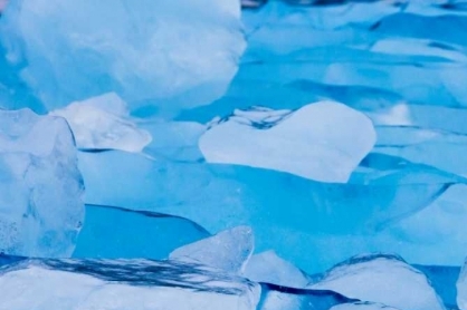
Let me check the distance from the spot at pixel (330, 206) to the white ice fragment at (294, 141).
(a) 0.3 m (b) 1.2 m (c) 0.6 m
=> (a)
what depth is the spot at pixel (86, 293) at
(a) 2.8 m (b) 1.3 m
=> (a)
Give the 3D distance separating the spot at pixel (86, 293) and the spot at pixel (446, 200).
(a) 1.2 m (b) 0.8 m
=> (a)
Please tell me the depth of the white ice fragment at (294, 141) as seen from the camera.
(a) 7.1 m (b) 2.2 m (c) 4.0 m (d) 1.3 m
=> (c)
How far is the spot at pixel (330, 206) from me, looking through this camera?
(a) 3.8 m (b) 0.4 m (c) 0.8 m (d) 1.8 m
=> (a)
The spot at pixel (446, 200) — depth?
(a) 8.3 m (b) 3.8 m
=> (b)
